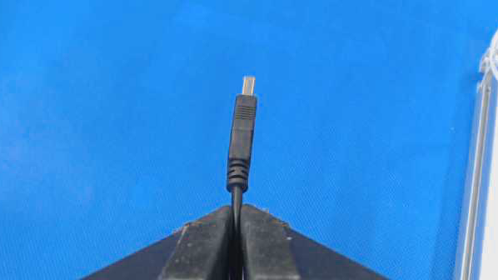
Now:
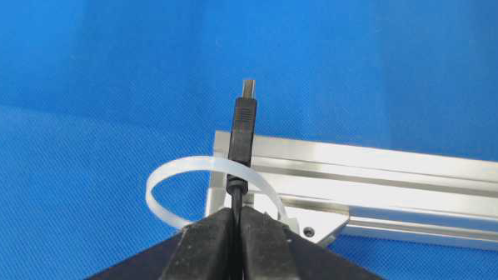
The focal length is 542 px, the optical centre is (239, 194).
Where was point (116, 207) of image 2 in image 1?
[408, 77]
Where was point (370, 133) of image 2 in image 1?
out of view
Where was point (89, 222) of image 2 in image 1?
[388, 83]
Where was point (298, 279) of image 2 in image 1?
on the gripper
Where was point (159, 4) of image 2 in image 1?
out of view
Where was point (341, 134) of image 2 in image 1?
out of view
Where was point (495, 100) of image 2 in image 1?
out of view
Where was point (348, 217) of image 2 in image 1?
out of view
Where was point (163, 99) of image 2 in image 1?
[442, 9]
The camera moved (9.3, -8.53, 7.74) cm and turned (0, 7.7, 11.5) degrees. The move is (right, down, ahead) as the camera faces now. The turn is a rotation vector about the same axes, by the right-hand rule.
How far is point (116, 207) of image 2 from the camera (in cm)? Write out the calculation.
Same point in image 1: (408, 77)
Lens distortion: small
With the camera's turn undone = (408, 77) rotated by (0, -7.7, -11.5) degrees = (306, 57)
Disparity in x = 306 − 116 = 190 px
Pixels from centre = 306 − 239 = 67 px
Depth = (focal length × move right − pixels from centre × move ahead) ÷ disparity = (542 × 9.3 − 67 × 7.74) ÷ 190 = (5040.6 − 518.58) ÷ 190 = 4522.02 ÷ 190 = 23.8 cm
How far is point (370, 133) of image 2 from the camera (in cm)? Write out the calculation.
Same point in image 1: out of view, so can't triangulate
Depth by eye ≈ 27.0 cm
